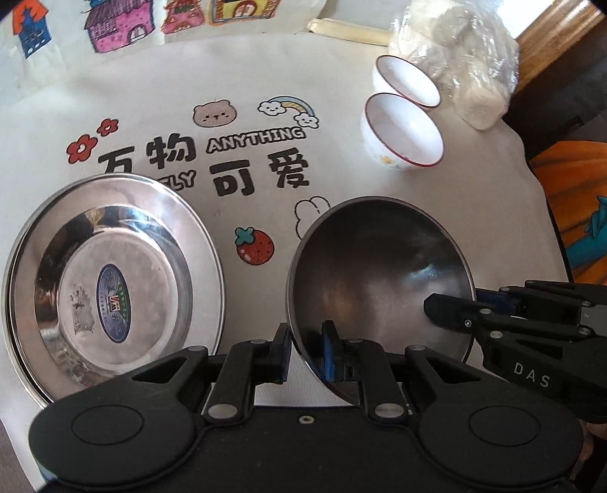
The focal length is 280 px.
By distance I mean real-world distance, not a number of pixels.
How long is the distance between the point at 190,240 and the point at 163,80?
188 mm

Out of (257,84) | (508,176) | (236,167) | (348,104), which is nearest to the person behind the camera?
(236,167)

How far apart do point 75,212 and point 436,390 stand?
216 millimetres

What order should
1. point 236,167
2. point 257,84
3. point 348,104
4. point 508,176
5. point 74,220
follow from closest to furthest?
point 74,220
point 236,167
point 257,84
point 348,104
point 508,176

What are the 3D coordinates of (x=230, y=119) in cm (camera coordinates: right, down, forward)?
(-6.7, -12.6, 22.1)

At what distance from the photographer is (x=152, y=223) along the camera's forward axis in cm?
16.2

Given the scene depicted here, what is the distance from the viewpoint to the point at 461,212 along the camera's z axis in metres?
0.275

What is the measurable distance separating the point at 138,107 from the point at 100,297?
0.173 metres

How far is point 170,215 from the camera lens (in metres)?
0.159

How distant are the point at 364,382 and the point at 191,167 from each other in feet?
0.648

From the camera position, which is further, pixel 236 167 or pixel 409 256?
pixel 236 167

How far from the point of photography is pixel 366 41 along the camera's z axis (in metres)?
0.300

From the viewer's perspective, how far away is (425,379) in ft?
0.237

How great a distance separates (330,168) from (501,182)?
27.0cm

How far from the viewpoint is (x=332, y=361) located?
3.99 inches

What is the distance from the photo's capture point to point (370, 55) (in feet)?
1.003

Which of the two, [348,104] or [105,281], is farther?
[348,104]

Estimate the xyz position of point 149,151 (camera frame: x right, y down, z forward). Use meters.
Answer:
(-0.128, -0.090, 0.193)

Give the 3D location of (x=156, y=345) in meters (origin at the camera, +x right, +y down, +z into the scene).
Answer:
(-0.095, 0.053, 0.156)

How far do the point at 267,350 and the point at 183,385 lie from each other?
0.133 ft

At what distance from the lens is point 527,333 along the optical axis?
104mm

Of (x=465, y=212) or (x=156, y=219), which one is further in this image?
(x=465, y=212)

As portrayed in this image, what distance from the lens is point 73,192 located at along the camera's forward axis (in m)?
0.137
